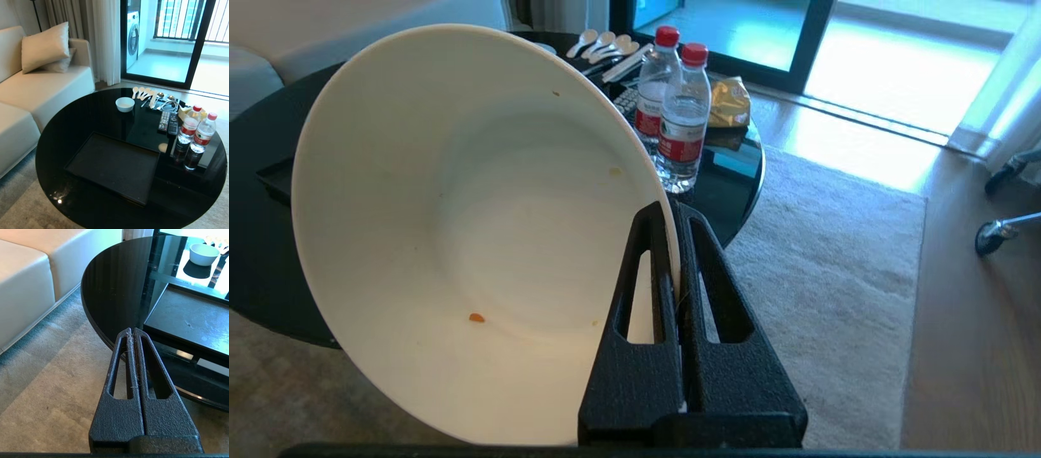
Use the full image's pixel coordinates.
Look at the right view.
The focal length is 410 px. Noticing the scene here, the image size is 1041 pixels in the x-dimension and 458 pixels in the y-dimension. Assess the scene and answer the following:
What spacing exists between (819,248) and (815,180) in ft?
1.057

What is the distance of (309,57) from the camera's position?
104.0cm

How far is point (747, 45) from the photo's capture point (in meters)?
1.859

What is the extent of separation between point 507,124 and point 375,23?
1328 mm

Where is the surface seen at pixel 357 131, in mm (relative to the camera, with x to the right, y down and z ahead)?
(-89, -33, 130)

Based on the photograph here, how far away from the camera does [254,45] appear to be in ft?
3.330

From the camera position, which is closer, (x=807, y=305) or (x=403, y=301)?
(x=403, y=301)

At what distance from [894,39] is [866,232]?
167.7 centimetres

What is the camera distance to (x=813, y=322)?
988 millimetres

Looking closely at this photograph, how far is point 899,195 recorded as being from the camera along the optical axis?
135.2 centimetres

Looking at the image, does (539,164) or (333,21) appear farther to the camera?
(333,21)

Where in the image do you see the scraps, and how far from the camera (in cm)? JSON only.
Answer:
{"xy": [476, 317], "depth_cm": 16.9}

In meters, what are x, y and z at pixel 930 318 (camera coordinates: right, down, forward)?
(0.738, 0.213, 1.025)

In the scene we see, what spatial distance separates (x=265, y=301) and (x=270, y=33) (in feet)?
3.327

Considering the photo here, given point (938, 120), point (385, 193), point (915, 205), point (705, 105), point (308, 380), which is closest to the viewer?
point (385, 193)

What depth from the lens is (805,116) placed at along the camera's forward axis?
5.559 feet

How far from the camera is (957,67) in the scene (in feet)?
6.692

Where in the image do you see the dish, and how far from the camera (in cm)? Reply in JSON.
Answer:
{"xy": [471, 221], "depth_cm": 16.9}

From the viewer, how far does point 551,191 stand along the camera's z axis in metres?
0.165
